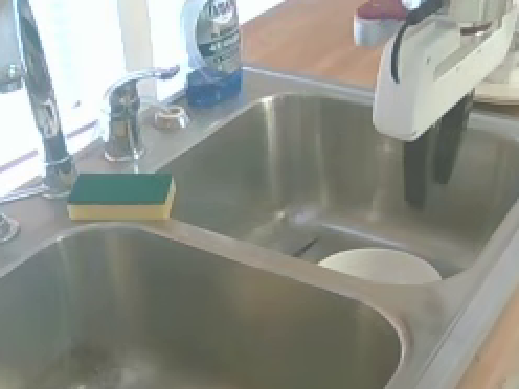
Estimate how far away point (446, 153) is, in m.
0.762
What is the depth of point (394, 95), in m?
0.616
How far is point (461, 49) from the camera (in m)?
0.664
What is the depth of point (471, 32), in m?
0.643
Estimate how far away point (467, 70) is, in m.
0.684
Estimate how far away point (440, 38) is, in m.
0.615
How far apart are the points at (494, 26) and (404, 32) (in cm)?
15.4
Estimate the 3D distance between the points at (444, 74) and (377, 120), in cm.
6.6
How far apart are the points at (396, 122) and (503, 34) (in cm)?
17.9
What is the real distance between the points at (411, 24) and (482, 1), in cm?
6.6
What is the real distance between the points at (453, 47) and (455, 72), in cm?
2.7
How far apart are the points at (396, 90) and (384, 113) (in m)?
0.022
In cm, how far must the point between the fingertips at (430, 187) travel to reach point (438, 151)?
3.6
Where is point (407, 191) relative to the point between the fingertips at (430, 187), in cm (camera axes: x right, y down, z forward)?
-2.6, 0.5, -2.7
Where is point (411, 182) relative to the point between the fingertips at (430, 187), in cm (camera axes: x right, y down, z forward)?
-2.3, -0.2, -3.6
